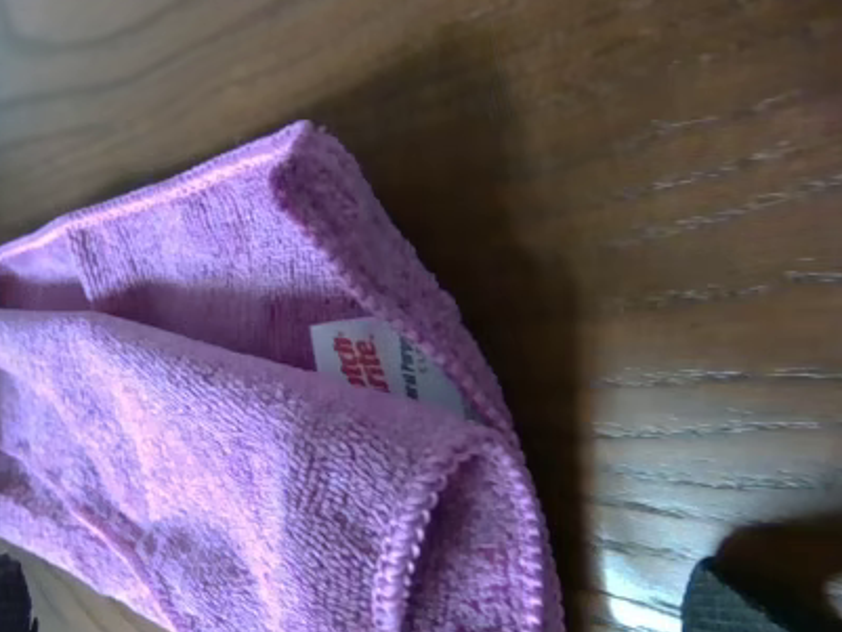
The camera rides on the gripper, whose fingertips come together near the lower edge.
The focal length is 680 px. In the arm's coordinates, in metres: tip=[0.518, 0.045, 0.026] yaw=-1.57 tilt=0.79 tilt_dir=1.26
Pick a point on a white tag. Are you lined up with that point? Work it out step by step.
White tag: pixel (366, 353)
Going straight down, the gripper lands at: (415, 571)
Gap right in the image ≈ -0.028 m
Gap up in the image ≈ 0.028 m
Image right, in the arm's axes = (cos(yaw), sin(yaw)) = (cos(-1.57), sin(-1.57)) = (0.001, -1.000)
Image up, in the arm's axes = (-sin(yaw), cos(yaw)) = (1.000, 0.001)
Move = gap right * image right + gap up * image up = -0.028 * (0.001, -1.000) + 0.028 * (1.000, 0.001) = (0.028, 0.028) m
New position = tip + move = (0.518, 0.045) + (0.028, 0.028) = (0.546, 0.073) m
Length of the move = sqrt(0.028^2 + 0.028^2) = 0.040 m
Lined up (within 0.02 m)? 0.040 >= 0.02, so no
